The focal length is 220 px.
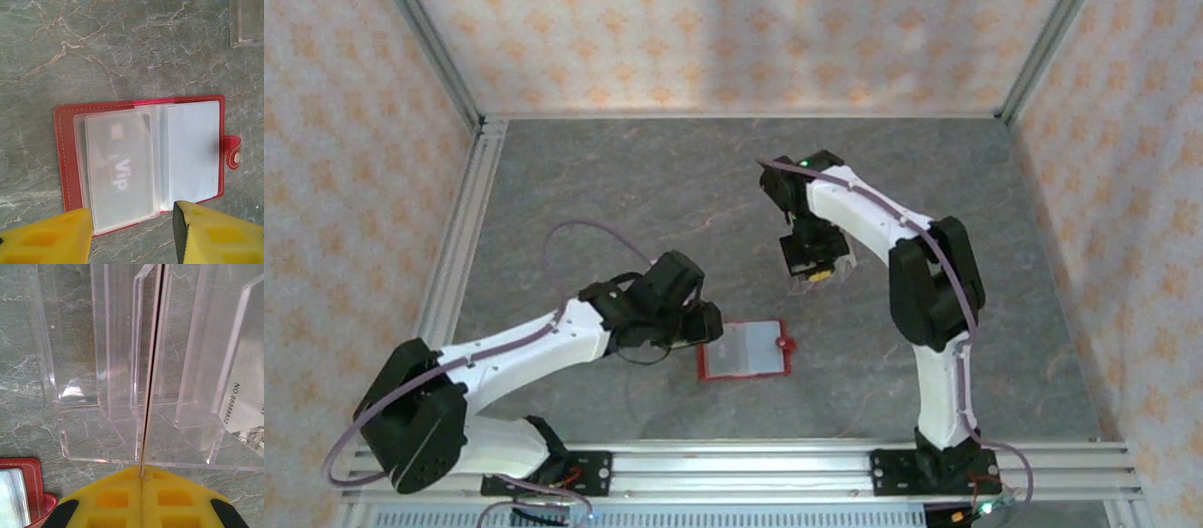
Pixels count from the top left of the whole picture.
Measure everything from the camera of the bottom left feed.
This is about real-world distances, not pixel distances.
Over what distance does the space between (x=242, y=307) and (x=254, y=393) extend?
4.0cm

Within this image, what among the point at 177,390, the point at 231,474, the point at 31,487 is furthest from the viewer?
the point at 231,474

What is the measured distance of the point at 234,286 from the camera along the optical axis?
0.318 ft

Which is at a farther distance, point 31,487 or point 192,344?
point 31,487

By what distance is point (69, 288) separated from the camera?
0.10 meters

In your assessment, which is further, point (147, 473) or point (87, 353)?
point (87, 353)

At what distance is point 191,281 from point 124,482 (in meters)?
0.10

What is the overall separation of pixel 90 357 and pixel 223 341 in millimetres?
72

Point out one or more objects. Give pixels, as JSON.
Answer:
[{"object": "clear rack", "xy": [75, 401]}, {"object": "edge-on credit card", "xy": [151, 374]}]

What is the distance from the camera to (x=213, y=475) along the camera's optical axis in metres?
0.20

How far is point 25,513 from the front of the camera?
0.583 ft

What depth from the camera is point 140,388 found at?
5.27 inches

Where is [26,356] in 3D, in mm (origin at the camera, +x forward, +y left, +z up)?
(120, 57, 22)

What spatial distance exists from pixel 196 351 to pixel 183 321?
0.02 m

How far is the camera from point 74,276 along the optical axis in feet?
0.33

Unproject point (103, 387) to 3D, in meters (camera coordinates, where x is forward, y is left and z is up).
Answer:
(0.133, 0.018, 0.005)

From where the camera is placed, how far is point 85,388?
132 millimetres

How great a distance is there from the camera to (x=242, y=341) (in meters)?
0.10
